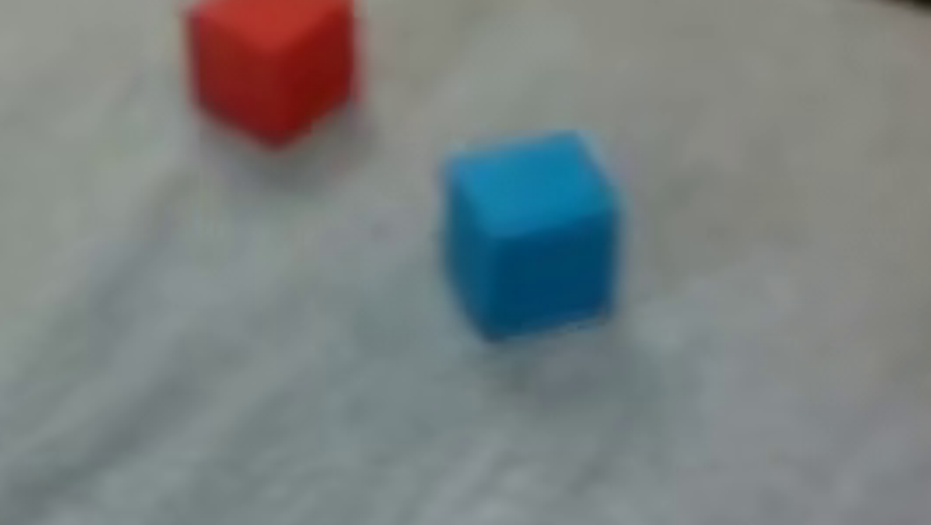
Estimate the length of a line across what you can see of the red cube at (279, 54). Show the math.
Actual size ~ 5.0 cm
Endpoints: (190, 54), (355, 54)
Size in pixels = 355 - 190 = 165 px
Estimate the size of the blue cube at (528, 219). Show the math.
Actual size ~ 5.1 cm
Endpoints: (513, 146), (551, 328)
Size in pixels = sqrt((551 - 513)**2 + (328 - 146)**2) = 186 px
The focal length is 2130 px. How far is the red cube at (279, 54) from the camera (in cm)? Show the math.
Distance from the camera = focal length * actual size / size in pixels = 2130 * 5.0 / 165 = 64.5 cm
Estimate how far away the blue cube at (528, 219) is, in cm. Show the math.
Distance from the camera = focal length * actual size / size in pixels = 2130 * 5.1 / 186 = 58.4 cm
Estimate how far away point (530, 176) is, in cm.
57.9
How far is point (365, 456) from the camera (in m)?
0.555
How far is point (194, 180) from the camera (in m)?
0.635
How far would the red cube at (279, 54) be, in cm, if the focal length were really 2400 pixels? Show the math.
Distance from the camera = focal length * actual size / size in pixels = 2400 * 5.0 / 165 = 72.7 cm
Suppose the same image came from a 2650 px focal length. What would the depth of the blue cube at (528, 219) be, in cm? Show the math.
Distance from the camera = focal length * actual size / size in pixels = 2650 * 5.1 / 186 = 72.7 cm
